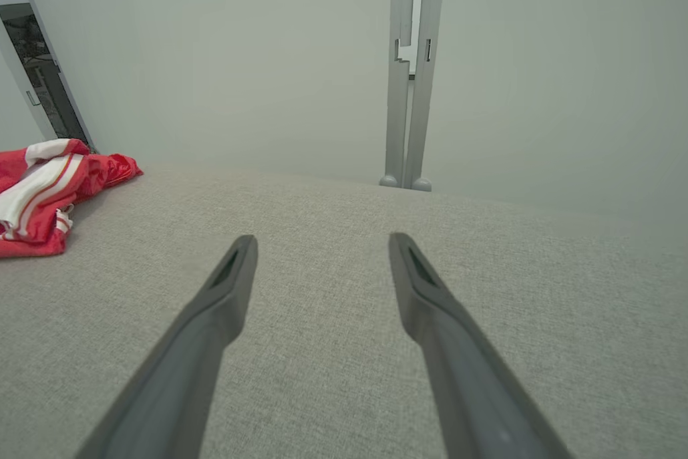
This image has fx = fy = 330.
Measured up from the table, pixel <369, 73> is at 0.07 metres.
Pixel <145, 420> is 0.14 metres above the table.
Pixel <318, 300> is 0.00 metres above the table.
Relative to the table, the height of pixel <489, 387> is 0.13 metres.
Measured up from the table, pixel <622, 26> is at 0.14 metres.
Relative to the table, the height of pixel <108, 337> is 0.00 metres.
